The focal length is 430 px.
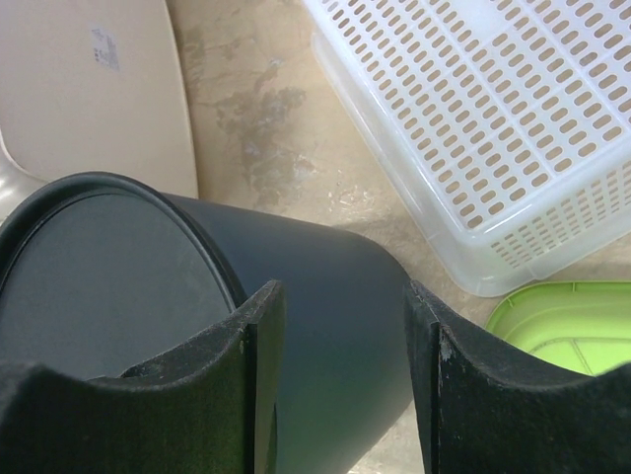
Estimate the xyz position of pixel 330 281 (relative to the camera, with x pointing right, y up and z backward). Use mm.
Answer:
(9, -25, -239)

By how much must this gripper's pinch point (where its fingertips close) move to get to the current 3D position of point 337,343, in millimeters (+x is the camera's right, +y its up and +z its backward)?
(2, -37, -71)

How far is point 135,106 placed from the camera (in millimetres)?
471

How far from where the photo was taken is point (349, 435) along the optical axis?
0.23 meters

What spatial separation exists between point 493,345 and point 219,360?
5.5 cm

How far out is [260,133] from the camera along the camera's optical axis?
0.50 m

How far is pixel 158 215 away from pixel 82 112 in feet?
0.89

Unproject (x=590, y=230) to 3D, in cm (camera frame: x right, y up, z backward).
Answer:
(21.4, 0.5, -31.4)

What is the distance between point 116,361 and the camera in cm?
22.3

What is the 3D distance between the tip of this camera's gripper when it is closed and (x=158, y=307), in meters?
0.10

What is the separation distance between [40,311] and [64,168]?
16.2cm

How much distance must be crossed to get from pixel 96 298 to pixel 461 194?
0.23 m

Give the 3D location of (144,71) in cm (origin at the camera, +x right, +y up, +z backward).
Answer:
(-19.4, 18.8, -50.1)

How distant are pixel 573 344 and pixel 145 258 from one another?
0.26m

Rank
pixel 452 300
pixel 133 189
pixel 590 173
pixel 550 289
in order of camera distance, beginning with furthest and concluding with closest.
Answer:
1. pixel 452 300
2. pixel 550 289
3. pixel 590 173
4. pixel 133 189

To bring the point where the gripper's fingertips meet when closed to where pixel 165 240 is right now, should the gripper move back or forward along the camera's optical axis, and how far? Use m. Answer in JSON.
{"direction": "forward", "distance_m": 0.053}

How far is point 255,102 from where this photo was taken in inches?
19.78

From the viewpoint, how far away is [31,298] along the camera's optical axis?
262 millimetres

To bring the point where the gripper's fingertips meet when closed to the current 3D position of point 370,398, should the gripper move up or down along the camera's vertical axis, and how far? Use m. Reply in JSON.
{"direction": "down", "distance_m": 0.079}

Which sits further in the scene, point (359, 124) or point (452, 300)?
point (359, 124)

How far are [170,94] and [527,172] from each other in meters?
0.43

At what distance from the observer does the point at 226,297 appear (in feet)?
0.58

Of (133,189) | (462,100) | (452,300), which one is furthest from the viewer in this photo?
(452,300)

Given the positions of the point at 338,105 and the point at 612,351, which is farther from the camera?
the point at 338,105

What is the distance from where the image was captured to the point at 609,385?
0.04 meters

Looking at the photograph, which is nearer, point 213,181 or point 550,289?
point 550,289

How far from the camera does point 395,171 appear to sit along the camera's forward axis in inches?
15.96
